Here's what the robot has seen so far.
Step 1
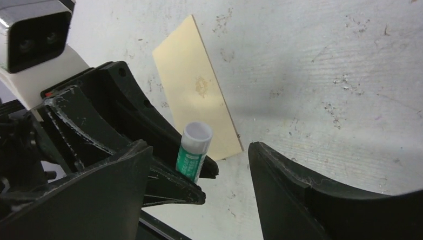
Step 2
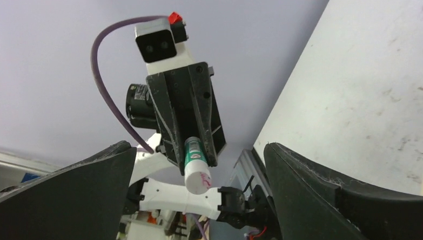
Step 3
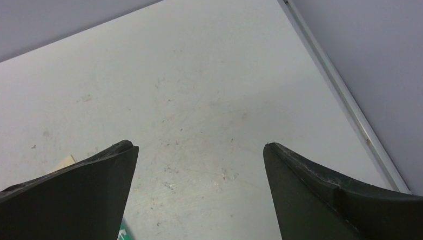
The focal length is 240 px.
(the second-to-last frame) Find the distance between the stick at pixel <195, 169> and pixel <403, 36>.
around 48.5 cm
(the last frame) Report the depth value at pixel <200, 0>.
around 59.6 cm
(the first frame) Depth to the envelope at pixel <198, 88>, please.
around 36.2 cm
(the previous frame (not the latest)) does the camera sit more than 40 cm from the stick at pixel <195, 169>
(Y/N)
N
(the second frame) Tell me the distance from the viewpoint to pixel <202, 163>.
around 18.9 cm
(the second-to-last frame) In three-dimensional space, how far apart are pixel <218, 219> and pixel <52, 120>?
around 61.2 cm
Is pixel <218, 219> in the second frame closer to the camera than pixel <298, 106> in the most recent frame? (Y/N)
N
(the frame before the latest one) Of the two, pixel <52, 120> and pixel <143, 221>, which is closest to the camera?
pixel <52, 120>
